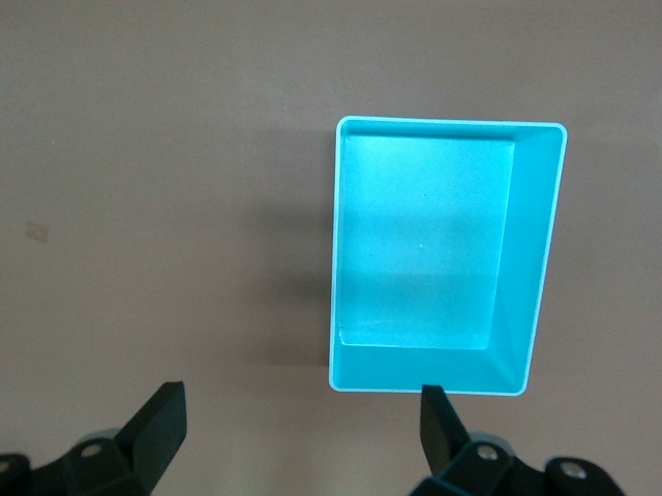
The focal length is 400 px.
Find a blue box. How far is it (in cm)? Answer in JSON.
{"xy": [447, 202], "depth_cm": 52.6}
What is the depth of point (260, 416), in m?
0.600
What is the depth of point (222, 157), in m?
0.520
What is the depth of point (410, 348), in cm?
56.6
